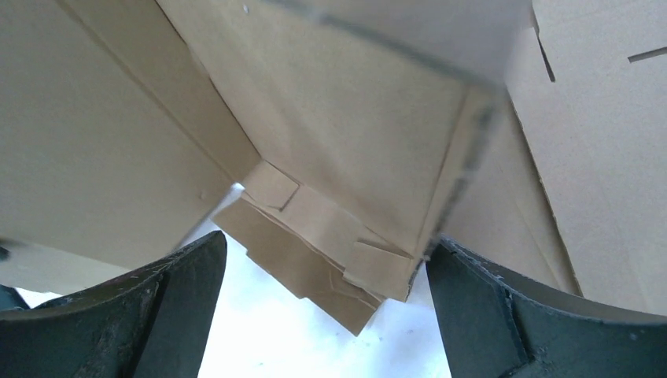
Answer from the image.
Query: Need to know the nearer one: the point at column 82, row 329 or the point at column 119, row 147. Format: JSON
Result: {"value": "point at column 82, row 329"}
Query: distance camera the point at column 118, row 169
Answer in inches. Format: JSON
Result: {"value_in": 6.4}
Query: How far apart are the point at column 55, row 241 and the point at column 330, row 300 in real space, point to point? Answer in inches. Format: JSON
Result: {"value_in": 5.9}
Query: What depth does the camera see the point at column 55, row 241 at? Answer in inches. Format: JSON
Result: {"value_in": 6.5}
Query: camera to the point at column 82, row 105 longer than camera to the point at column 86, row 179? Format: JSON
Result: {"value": false}
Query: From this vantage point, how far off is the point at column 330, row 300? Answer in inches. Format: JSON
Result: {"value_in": 8.4}
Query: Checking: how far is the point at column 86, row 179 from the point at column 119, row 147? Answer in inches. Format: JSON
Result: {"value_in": 0.8}
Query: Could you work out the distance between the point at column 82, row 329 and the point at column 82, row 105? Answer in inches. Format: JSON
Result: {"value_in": 4.2}
